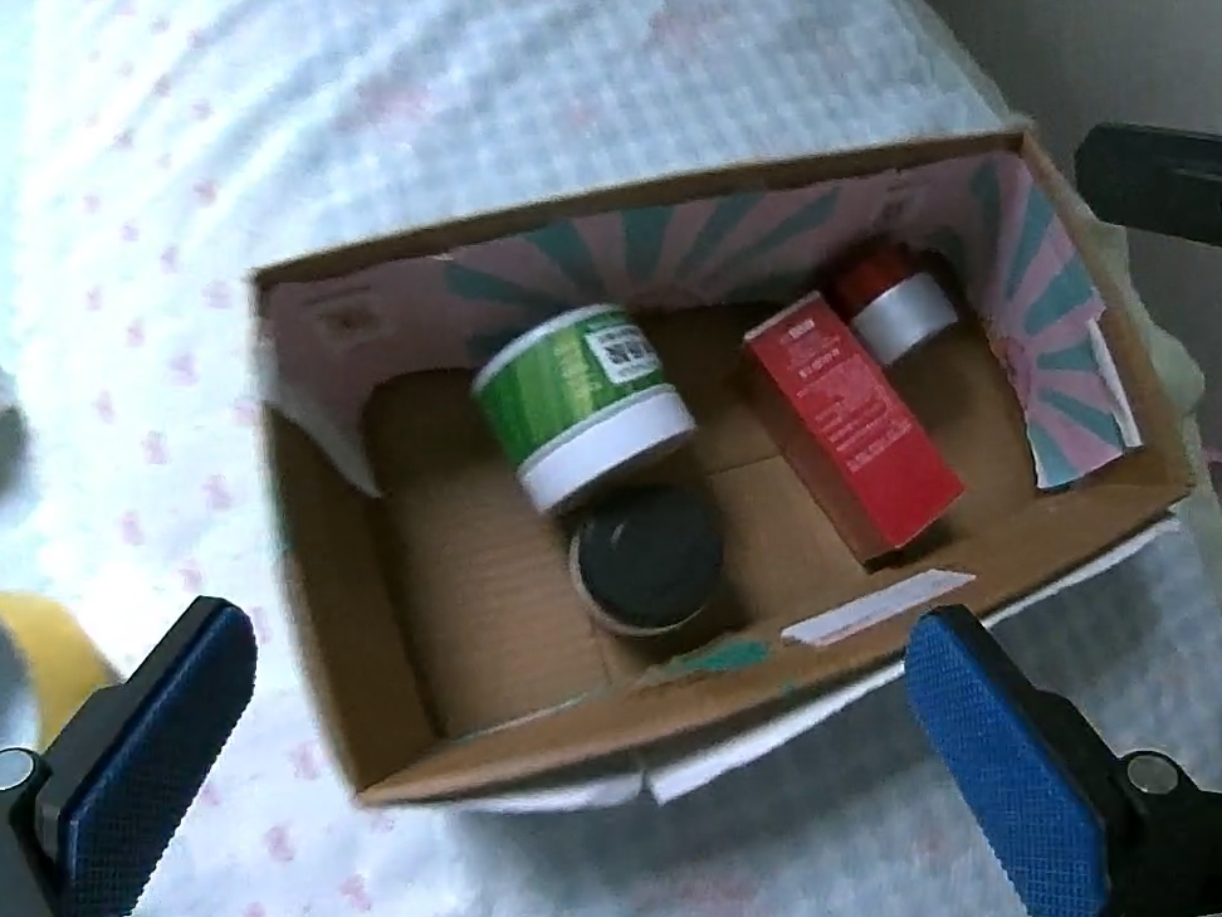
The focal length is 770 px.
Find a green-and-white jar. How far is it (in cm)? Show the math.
Pixel: (586, 404)
Edges: (501, 447), (660, 359)
Apparent size = √((660 - 501)² + (447 - 359)²) = 182 px
Physical size ≈ 6.3 cm
Distance from the camera = focal length × physical size / apparent size = 770 × 6.3 / 182 = 26.7 cm
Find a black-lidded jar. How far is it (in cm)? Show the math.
Pixel: (648, 554)
Edges: (576, 582), (723, 538)
Apparent size = √((723 - 576)² + (582 - 538)²) = 153 px
Physical size ≈ 5.3 cm
Distance from the camera = focal length × physical size / apparent size = 770 × 5.3 / 153 = 26.7 cm
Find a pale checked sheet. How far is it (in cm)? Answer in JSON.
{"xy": [455, 32], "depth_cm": 39.0}
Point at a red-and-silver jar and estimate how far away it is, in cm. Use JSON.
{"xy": [890, 305], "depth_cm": 28.5}
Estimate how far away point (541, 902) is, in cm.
24.8
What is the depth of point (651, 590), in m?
0.252
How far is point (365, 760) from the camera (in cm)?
19.4
